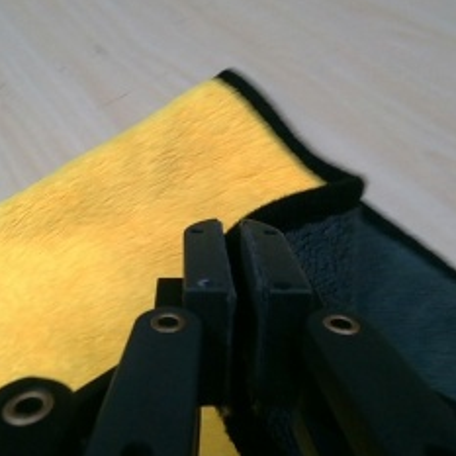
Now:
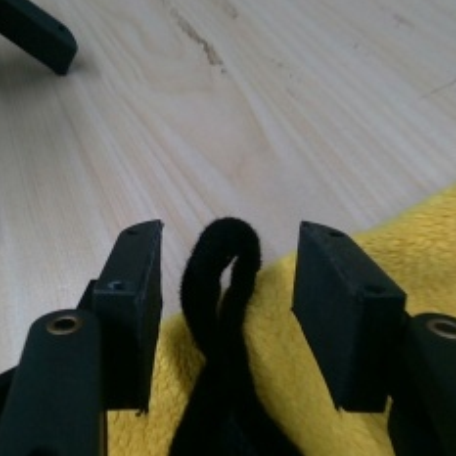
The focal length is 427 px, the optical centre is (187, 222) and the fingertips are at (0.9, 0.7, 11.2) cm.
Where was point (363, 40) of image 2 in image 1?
[68, 65]
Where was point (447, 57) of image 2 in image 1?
[123, 78]
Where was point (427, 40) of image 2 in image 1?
[113, 65]
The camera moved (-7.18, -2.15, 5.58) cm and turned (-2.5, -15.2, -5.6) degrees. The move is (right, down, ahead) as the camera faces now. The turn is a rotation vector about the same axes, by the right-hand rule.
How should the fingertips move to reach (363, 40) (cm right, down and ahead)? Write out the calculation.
Same point in image 1: (68, 65)
Lens distortion: small
Without the rotation = (68, 65) rotated by (2.5, 15.2, 5.6) degrees = (199, 44)
Disparity in x = 199 - 363 = -164 px
Pixels from centre = 199 - 187 = 12 px
Depth = (focal length * move right - pixels from centre * move ahead) / disparity = (427 * (-7.18) - 12 * 5.58) / (-164) = (-3065.86 - 66.96) / (-164) = -3132.82 / (-164) = 19.1 cm
Right of the camera = (x - centre x) * depth / focal length = (363 - 187) * 19.1 / 427 = 7.9 cm
Down from the camera = (y - centre y) * depth / focal length = (40 - 222) * 19.1 / 427 = -8.1 cm
From the fingertips = (right, down, depth) - fingertips = (7.9, -8.1, 19.1) - (0.9, 0.7, 11.2) = (7.0, -8.8, 7.9) cm
Between the fingers? no
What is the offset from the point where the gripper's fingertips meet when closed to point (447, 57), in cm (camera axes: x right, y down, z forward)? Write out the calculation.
Same point in image 1: (123, 78)
Lens distortion: small
Without the rotation = (123, 78) rotated by (2.5, 15.2, 5.6) degrees = (252, 57)
Disparity in x = 252 - 447 = -195 px
Pixels from centre = 252 - 187 = 65 px
Depth = (focal length * move right - pixels from centre * move ahead) / disparity = (427 * (-7.18) - 65 * 5.58) / (-195) = (-3065.86 - 362.7) / (-195) = -3428.56 / (-195) = 17.6 cm
Right of the camera = (x - centre x) * depth / focal length = (447 - 187) * 17.6 / 427 = 10.7 cm
Down from the camera = (y - centre y) * depth / focal length = (57 - 222) * 17.6 / 427 = -6.8 cm
From the fingertips = (right, down, depth) - fingertips = (10.7, -6.8, 17.6) - (0.9, 0.7, 11.2) = (9.8, -7.5, 6.4) cm
Between the fingers? no
